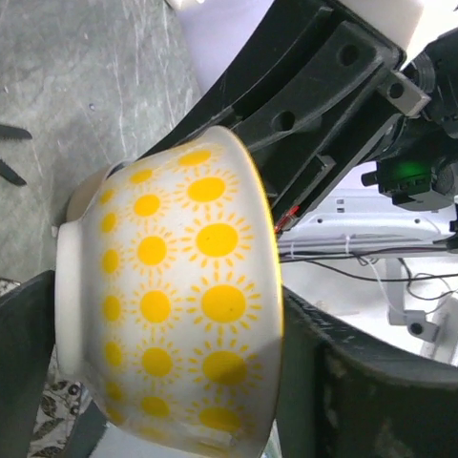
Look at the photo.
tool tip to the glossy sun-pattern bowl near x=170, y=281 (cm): 4.3
